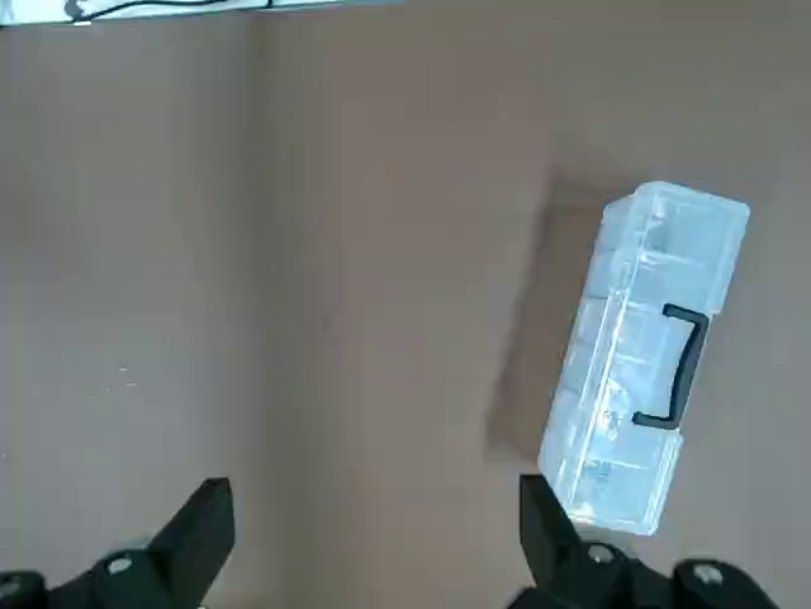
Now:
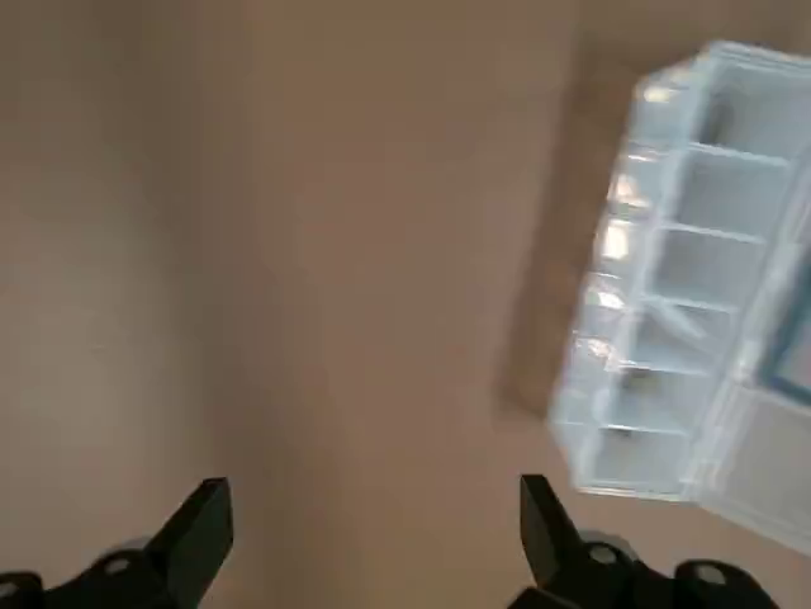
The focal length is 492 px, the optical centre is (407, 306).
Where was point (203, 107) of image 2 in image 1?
[302, 199]
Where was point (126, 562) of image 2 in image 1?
on the gripper
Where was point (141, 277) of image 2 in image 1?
[235, 313]
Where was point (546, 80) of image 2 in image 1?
[542, 200]
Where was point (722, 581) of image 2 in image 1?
on the gripper
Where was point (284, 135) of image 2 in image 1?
[355, 222]
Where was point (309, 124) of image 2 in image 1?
[374, 217]
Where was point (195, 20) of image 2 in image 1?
[307, 145]
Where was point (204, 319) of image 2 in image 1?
[275, 350]
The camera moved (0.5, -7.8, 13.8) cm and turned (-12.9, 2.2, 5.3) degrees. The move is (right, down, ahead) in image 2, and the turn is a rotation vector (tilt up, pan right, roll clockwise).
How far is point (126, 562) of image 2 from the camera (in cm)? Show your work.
Match in image 1: it moves with the camera, so can't triangulate
Depth ≈ 9.6 cm
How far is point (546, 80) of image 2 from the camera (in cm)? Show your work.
Match in image 1: (542, 200)
Lens distortion: small
Corrected for the turn = (542, 200) rotated by (12.9, -2.2, -5.3) degrees = (516, 65)
Parallax in x = 516 − 546 = -30 px
Pixels from centre = 516 − 407 = 109 px
Depth = (focal length × move right − pixels from centre × move ahead) / parallax = (492 × 0.5 − 109 × 13.8) / (-30) = (246 − 1504.2) / (-30) = -1258.2 / (-30) = 41.9 cm
